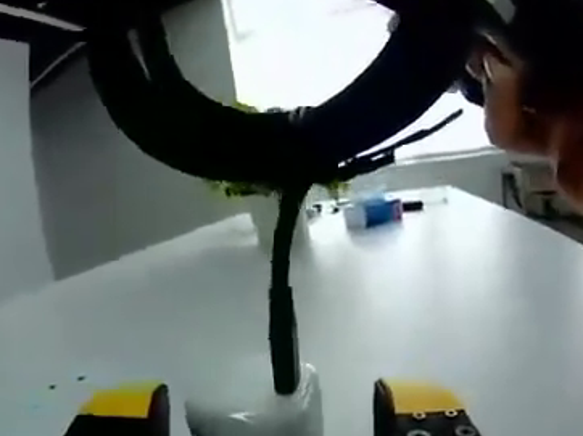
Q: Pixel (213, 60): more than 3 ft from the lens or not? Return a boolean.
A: true
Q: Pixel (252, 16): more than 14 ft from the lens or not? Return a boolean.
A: false
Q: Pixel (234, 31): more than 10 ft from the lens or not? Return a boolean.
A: false
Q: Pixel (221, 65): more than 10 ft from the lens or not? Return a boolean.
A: false
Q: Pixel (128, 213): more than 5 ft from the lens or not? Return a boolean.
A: true
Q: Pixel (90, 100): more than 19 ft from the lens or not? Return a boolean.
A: false
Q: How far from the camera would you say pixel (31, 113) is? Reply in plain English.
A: 7.9 ft or so.
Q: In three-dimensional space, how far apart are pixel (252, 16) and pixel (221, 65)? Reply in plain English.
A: Close to 1.4 ft.
